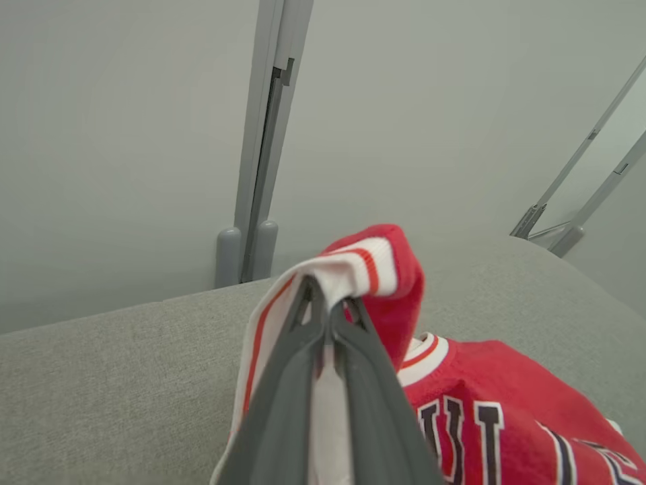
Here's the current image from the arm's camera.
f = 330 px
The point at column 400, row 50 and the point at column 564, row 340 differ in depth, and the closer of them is the point at column 564, row 340.
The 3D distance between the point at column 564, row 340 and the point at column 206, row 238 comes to 0.522 m.
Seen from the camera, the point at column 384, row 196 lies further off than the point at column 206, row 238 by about 0.162 m.
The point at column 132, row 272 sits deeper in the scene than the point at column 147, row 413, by 0.334 m.
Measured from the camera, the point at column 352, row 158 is 0.616 m away.
